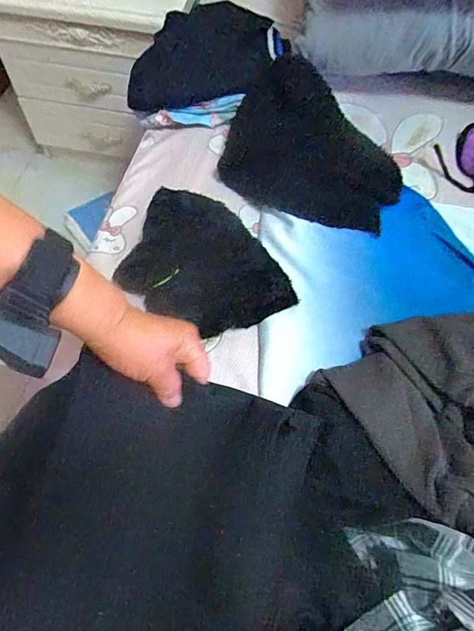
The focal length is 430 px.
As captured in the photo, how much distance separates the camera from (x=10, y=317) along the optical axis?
0.291m

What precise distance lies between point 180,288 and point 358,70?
0.502m

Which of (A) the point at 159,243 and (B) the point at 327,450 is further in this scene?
(A) the point at 159,243

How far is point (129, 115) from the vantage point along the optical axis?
111.1cm

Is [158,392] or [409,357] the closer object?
[158,392]

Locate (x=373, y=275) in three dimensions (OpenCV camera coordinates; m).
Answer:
(0.174, -0.051, 0.552)

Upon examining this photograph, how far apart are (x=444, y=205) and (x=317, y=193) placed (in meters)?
0.182

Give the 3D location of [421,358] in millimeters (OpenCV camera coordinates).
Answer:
(189, 44, 445)

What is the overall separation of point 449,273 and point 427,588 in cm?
36.8

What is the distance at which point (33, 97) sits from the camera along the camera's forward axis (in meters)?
1.153

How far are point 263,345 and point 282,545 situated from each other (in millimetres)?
210

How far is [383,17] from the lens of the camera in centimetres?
64.3

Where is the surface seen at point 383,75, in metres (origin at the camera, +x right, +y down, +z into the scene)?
(0.240, -0.395, 0.714)

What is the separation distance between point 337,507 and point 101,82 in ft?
3.463

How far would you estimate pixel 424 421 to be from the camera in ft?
1.360

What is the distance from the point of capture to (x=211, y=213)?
54.6 centimetres

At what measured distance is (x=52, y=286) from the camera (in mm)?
310

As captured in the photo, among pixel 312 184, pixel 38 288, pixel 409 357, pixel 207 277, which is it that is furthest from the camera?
pixel 312 184

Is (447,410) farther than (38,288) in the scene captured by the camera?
Yes

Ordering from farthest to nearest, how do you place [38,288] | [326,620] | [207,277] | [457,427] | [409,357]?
1. [207,277]
2. [409,357]
3. [457,427]
4. [326,620]
5. [38,288]

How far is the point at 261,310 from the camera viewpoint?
517mm

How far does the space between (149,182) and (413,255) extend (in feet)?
1.302

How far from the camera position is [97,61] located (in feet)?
3.285
